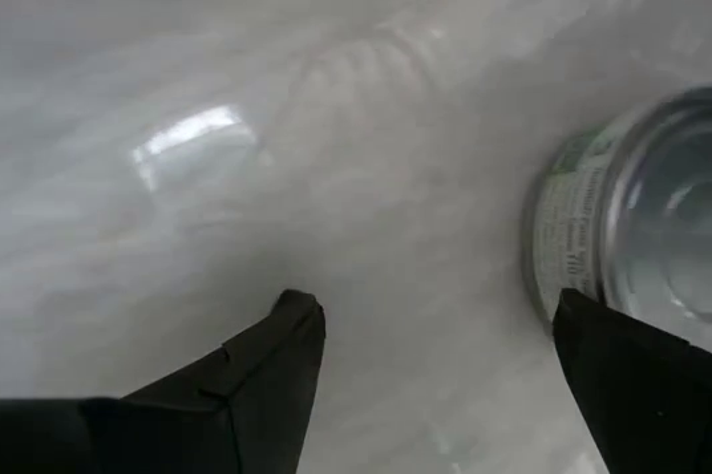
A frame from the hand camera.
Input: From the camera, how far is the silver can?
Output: 4.5 inches.
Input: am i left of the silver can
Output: Yes.
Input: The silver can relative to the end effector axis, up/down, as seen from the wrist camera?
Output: Up: 0.9 inches.
